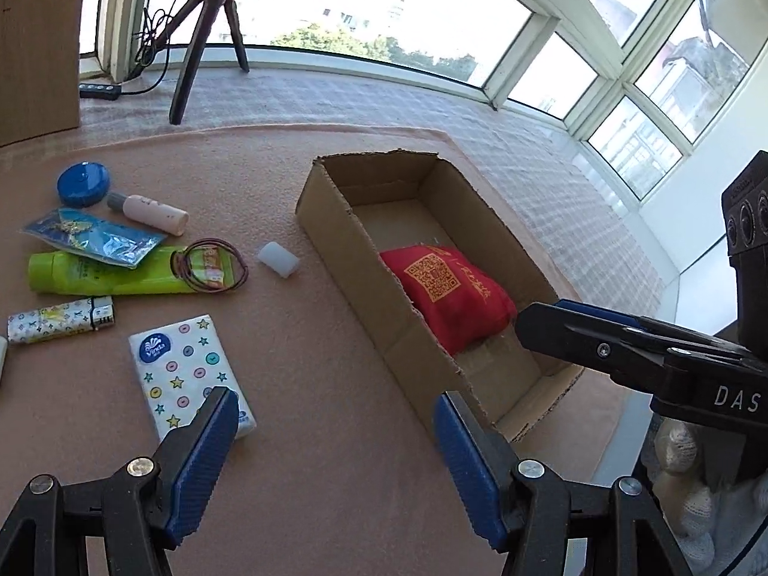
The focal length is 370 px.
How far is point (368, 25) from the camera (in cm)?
56.0
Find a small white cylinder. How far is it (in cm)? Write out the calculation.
Pixel: (277, 259)
Edge pixels: (262, 247), (295, 271)
Apparent span = √((295 - 262)² + (271 - 247)²) = 41 px
Physical span ≈ 3.3 cm
Depth = focal length · physical span / apparent span = 370 · 3.3 / 41 = 29.8 cm
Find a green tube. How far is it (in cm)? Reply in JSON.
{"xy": [113, 273], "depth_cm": 22.2}
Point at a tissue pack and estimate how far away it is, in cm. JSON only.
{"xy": [191, 372], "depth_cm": 19.4}
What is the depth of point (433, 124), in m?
0.600
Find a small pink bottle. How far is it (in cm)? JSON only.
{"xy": [152, 213], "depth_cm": 25.8}
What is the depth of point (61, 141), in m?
0.283
